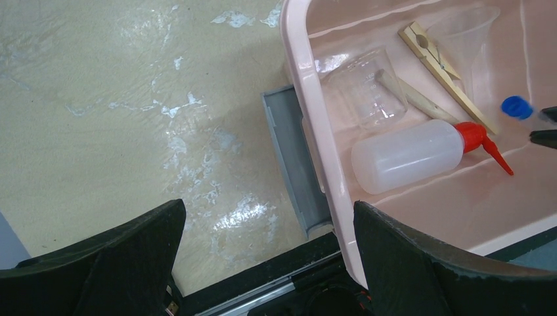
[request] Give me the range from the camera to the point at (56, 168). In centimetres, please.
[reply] 27.8 centimetres
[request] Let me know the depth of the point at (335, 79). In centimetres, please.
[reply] 31.1 centimetres
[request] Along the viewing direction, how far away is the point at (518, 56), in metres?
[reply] 0.311 metres
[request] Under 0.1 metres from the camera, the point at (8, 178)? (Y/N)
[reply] N
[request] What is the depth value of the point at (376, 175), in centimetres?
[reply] 27.8 centimetres
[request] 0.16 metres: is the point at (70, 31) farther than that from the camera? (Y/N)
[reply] Y
